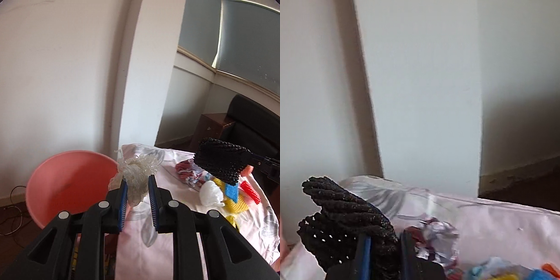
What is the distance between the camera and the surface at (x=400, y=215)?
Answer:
365 millimetres.
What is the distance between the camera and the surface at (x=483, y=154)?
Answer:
1079 millimetres.
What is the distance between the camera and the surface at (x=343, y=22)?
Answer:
615 millimetres.
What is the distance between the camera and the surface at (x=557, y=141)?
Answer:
1179 millimetres.
